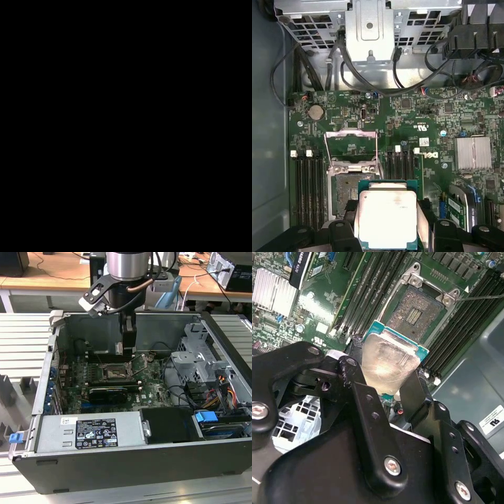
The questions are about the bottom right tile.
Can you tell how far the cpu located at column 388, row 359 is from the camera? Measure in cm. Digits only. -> 14.3
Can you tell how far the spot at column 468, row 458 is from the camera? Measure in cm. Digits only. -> 10.5
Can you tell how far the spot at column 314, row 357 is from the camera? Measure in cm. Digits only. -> 9.9
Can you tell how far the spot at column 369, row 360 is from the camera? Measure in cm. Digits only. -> 14.2
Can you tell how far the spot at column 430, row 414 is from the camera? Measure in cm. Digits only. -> 11.5
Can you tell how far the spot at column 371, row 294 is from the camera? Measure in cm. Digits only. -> 24.1
